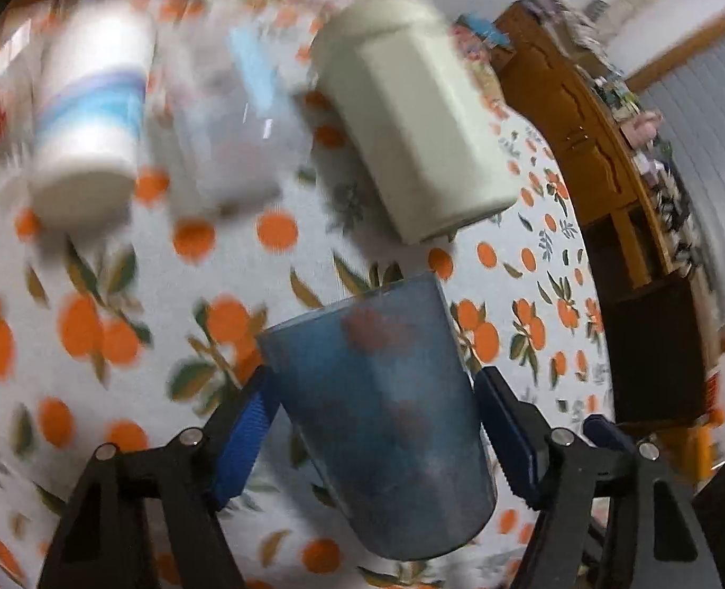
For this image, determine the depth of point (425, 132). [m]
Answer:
I'd say 0.133 meters.
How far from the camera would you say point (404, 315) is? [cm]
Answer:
It's 9.2 centimeters away.
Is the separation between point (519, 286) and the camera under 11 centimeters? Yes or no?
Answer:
no
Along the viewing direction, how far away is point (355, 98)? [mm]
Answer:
145 millimeters.
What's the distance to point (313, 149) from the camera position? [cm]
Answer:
Depth: 17.8 centimeters.
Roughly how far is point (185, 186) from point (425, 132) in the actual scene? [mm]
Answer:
About 118 millimeters apart.
